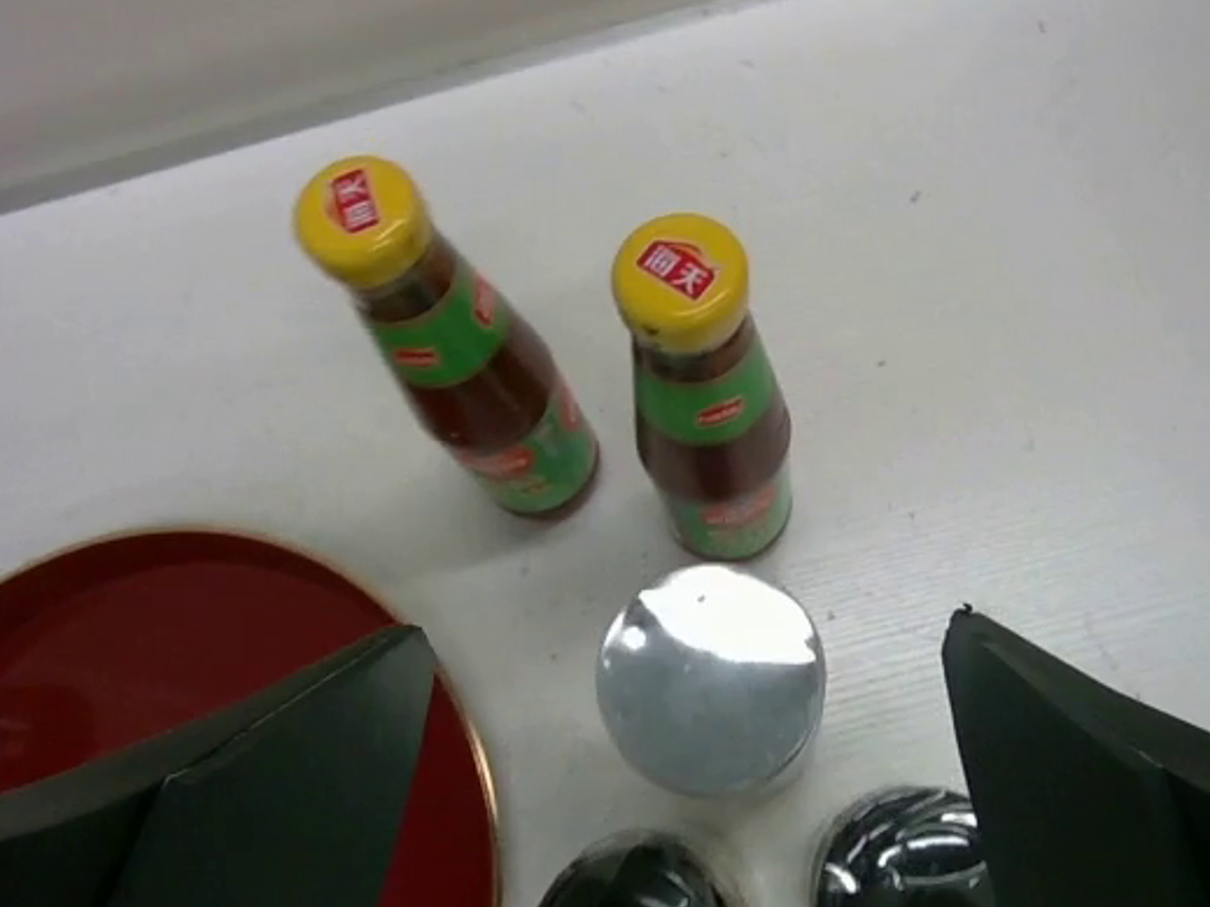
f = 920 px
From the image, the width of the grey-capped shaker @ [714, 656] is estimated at 2.2 in.
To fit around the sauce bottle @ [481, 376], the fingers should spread 1.6 in.
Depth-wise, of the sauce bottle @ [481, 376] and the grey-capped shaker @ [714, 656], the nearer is the grey-capped shaker.
